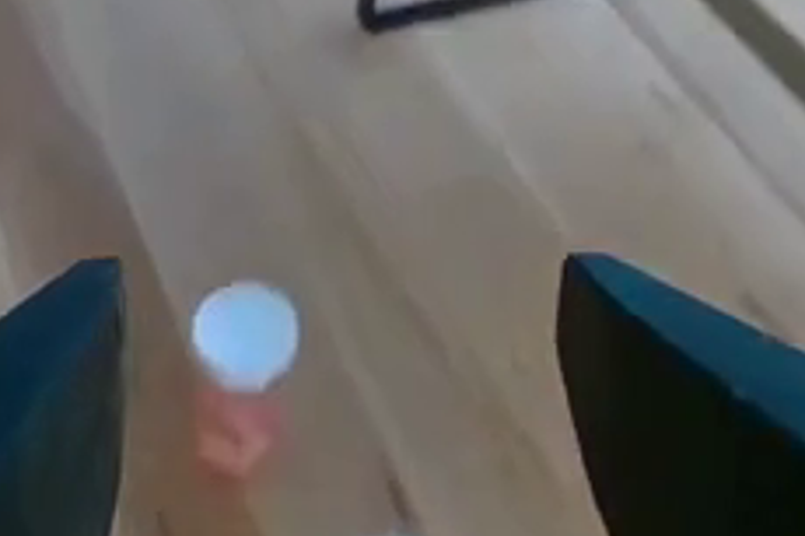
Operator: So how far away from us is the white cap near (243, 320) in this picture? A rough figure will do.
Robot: Approximately 29 centimetres.
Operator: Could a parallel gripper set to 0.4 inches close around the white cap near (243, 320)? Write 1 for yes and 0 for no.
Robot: 0
